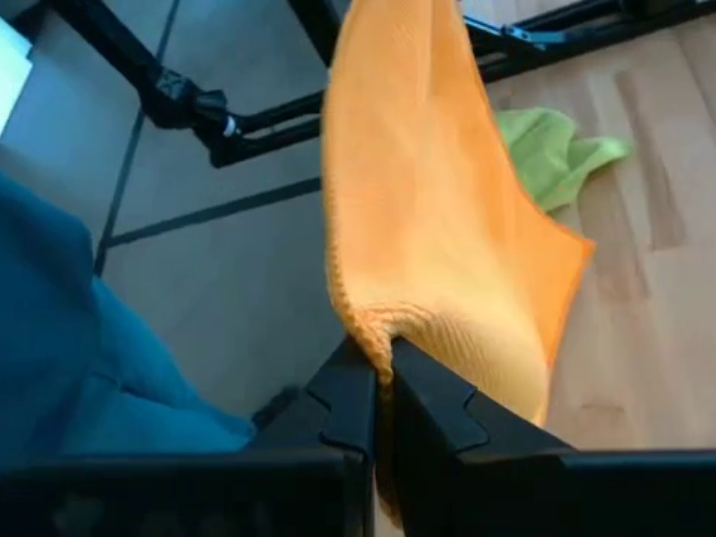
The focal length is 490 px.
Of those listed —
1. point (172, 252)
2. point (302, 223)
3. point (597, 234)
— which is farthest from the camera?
point (172, 252)

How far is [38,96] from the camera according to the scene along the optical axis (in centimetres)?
342.3

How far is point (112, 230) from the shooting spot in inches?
89.68

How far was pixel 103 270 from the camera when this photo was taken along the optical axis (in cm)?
217.4

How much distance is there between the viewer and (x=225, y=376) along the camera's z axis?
1630mm

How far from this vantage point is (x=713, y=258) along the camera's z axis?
0.444m

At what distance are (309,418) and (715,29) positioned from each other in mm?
688

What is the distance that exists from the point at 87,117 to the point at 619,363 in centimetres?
333.1

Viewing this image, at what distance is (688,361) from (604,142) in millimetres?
234

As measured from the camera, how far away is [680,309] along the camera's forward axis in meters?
0.436

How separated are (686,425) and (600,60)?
42.3cm

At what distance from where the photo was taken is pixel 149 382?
2.873ft

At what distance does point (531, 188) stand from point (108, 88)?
3231 millimetres

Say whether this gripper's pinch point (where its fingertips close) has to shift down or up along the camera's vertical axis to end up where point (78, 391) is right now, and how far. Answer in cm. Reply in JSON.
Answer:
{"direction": "down", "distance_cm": 15.5}

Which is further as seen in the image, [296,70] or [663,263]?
[296,70]

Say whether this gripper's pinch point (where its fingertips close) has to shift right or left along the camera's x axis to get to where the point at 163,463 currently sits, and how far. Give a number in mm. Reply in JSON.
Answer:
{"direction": "left", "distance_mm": 20}

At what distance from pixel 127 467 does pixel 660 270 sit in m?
0.518

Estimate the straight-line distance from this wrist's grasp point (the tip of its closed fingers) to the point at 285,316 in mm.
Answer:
1561

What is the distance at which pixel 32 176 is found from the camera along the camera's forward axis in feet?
9.490

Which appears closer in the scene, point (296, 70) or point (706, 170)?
point (706, 170)

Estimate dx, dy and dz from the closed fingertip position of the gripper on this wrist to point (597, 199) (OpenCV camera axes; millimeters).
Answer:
(243, -90, 401)

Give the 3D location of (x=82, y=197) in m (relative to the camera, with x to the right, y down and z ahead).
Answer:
(-1.479, -0.381, 2.529)

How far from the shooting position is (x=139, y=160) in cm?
246.3

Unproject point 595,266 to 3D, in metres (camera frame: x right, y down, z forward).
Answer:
(0.233, -0.002, 0.482)

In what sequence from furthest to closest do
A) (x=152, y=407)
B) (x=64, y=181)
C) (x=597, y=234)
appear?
1. (x=64, y=181)
2. (x=152, y=407)
3. (x=597, y=234)

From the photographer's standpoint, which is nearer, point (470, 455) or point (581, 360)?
point (470, 455)

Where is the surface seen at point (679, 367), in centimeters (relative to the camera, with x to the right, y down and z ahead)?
(27.2, 8.4, 41.7)
